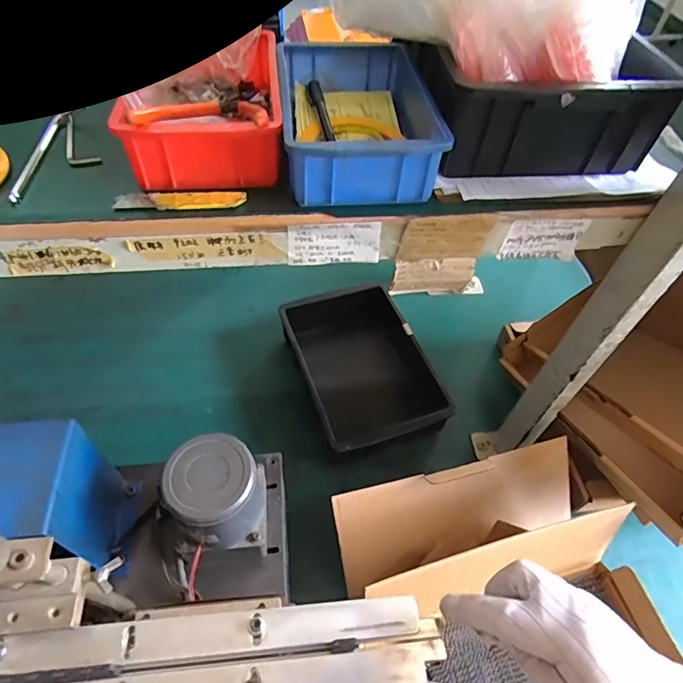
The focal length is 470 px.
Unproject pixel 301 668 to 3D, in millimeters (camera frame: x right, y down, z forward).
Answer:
(-27, 219, 316)

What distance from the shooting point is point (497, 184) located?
42.5 cm

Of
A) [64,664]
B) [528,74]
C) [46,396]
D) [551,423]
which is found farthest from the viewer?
[46,396]

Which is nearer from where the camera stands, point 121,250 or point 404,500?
point 121,250

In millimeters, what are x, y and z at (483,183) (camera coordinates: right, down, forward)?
(128, -142, 424)

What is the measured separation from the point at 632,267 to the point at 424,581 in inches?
14.84

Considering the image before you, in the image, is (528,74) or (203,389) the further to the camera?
(203,389)

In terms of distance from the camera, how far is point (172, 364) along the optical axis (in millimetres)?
868

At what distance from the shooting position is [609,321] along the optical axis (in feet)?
1.652

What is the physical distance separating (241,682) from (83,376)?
671 millimetres

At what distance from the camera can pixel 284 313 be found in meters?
0.817

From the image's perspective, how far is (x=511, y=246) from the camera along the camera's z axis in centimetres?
45.8

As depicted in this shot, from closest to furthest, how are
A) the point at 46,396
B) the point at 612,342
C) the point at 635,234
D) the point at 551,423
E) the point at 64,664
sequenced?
the point at 64,664 < the point at 635,234 < the point at 612,342 < the point at 551,423 < the point at 46,396

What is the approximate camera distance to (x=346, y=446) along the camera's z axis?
65.9 cm

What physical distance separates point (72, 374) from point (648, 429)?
2.894 feet

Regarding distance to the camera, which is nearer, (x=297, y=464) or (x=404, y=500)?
(x=404, y=500)

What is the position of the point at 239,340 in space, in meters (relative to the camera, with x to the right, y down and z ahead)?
(-0.190, -0.002, 0.879)

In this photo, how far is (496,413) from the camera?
81.8cm

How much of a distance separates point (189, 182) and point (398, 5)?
8.94 inches

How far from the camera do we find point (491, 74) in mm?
375

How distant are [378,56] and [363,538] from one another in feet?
1.801

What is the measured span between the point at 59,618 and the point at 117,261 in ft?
0.895

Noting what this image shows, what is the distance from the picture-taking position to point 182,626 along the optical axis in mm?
331
